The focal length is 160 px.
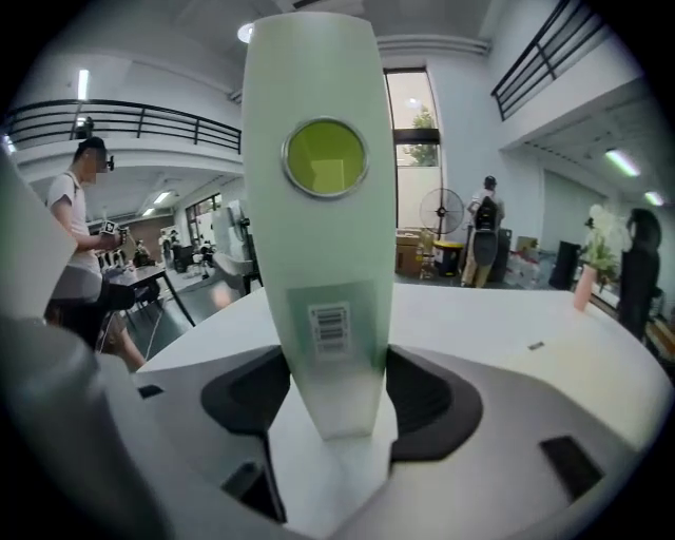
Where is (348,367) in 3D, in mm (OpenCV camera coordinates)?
(6, 50, 69)

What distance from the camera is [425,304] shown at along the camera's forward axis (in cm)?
37.0

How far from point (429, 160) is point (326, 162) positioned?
12.053ft

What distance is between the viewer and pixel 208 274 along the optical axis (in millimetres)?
3154

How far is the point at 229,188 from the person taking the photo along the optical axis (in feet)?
12.43

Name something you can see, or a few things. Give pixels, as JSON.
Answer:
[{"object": "box", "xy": [323, 232]}]

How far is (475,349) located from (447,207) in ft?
9.89

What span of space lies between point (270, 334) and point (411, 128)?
386.8 centimetres

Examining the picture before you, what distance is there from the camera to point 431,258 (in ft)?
7.81

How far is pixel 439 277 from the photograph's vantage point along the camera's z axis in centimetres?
223.5

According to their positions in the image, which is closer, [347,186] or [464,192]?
[347,186]

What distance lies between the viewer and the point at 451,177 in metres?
2.25

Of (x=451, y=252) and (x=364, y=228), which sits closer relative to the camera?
(x=364, y=228)

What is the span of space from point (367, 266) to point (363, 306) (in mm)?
17

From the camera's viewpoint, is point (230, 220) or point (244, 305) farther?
point (230, 220)

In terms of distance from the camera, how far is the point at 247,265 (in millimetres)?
1371

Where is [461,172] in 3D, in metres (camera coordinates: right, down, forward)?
(2.216, -1.663, 2.149)

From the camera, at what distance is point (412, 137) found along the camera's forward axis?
7.915 feet
